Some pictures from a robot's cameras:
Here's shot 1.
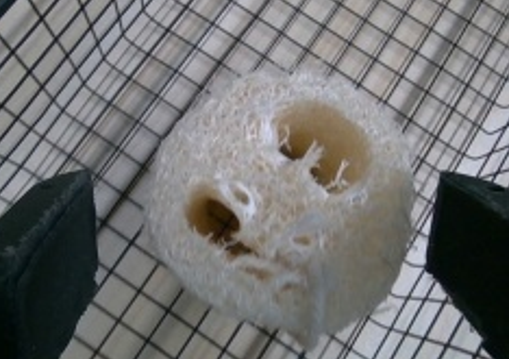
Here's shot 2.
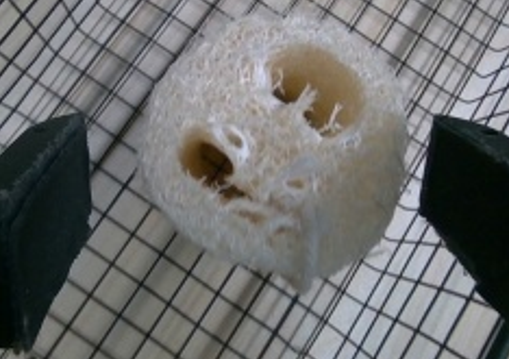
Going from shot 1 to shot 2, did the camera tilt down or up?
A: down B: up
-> A
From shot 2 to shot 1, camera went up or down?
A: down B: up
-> B
